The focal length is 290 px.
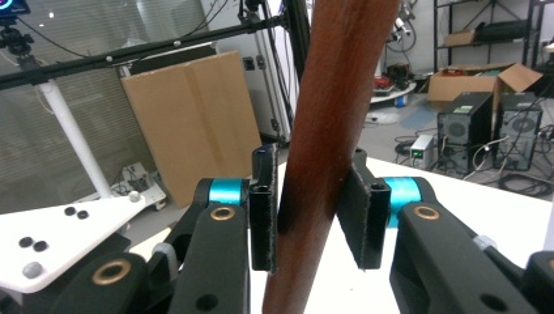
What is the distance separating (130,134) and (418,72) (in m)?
3.012

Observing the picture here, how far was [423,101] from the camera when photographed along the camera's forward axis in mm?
2892

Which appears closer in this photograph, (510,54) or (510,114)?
(510,114)

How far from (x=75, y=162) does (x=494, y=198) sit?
2.575 meters

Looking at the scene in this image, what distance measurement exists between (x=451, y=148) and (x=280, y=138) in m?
1.250

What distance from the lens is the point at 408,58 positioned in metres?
3.182

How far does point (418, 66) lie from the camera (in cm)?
314.7

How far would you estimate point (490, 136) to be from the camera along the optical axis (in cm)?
163.1

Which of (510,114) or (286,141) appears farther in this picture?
(286,141)

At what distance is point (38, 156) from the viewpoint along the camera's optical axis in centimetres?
204.8

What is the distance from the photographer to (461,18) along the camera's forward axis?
2813 mm

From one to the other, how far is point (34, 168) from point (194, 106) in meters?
1.302

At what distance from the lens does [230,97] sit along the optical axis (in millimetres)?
1973

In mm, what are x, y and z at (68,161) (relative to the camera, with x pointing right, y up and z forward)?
(-1592, -39, 2154)

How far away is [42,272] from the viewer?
113mm

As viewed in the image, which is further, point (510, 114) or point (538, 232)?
point (510, 114)

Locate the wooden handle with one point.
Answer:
(333, 98)

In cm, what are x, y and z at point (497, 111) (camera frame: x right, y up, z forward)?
(120.1, 24.3, 153.7)
